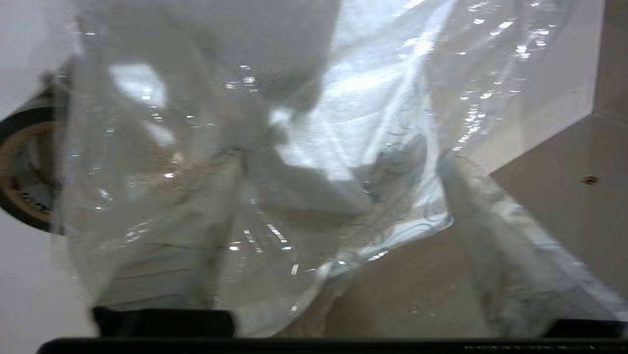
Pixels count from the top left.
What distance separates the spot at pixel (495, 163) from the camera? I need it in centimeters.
20.3 cm
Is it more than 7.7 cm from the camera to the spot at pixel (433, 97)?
yes
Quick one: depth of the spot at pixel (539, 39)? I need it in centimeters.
16.0 cm
